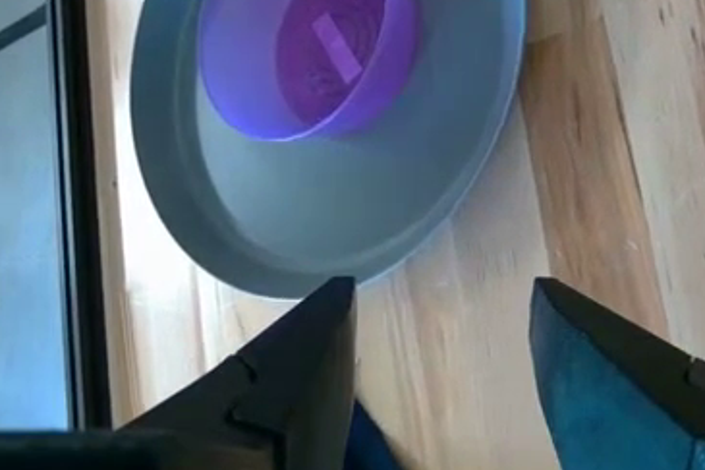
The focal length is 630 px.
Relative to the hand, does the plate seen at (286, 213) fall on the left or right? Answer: left
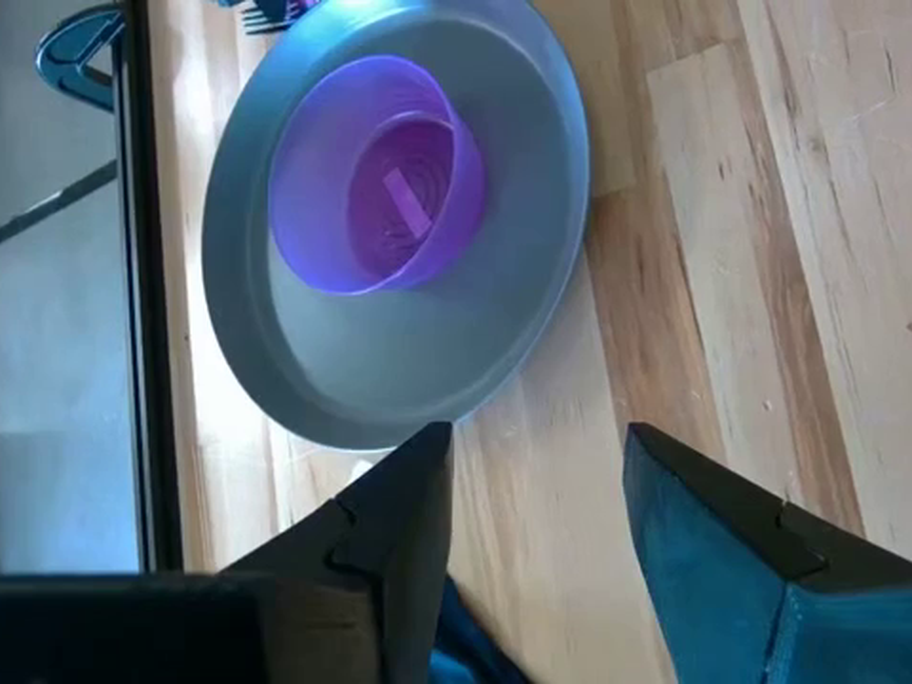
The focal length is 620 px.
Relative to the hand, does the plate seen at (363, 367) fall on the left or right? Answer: left
